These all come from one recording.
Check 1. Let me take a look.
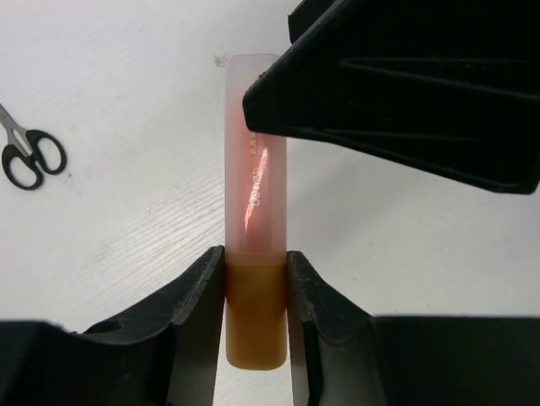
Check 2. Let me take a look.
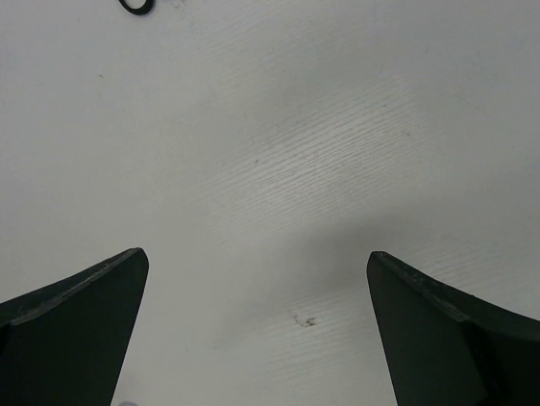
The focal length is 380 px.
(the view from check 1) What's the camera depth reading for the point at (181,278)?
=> Approximately 10.9 centimeters.
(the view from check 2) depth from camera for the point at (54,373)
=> 8.6 centimeters, roughly.
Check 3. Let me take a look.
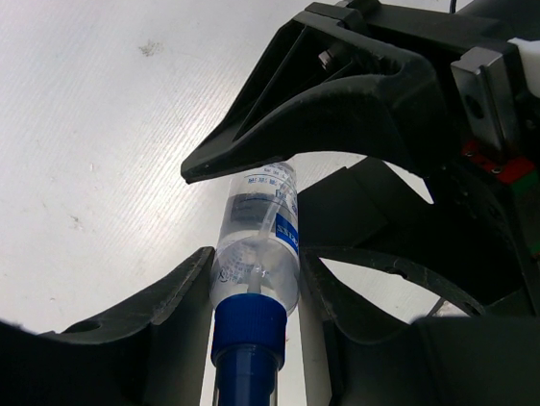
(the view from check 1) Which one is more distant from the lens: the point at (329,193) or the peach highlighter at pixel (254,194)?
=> My answer is the point at (329,193).
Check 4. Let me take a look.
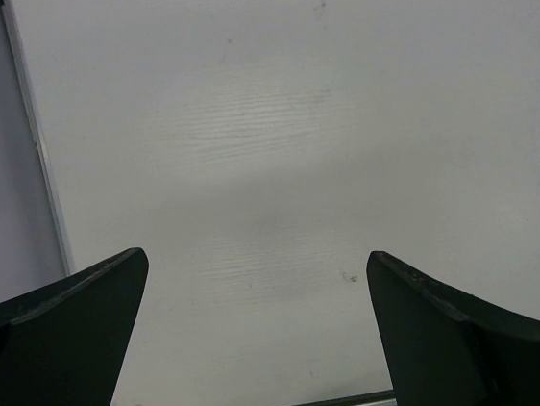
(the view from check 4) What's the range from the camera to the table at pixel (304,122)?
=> Roughly 37.5 centimeters.
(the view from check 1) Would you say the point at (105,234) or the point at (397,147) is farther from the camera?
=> That would be the point at (105,234).
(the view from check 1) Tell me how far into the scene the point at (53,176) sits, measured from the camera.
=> Somewhere near 37.4 centimeters.
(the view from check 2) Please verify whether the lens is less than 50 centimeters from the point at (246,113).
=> yes
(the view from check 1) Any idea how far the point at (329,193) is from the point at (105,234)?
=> Roughly 23.0 centimeters in a straight line.
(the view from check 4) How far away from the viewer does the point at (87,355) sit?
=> Approximately 10.2 centimeters.
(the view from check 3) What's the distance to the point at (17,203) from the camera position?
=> The point at (17,203) sits about 39.2 centimeters away.
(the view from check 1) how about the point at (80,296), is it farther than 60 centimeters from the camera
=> no
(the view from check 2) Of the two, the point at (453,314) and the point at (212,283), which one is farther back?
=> The point at (212,283).
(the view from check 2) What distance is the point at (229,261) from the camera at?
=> Maybe 30.0 centimeters.
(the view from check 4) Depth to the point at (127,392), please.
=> The point at (127,392) sits about 40.6 centimeters away.
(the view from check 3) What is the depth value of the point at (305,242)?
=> I'd say 16.5 centimeters.
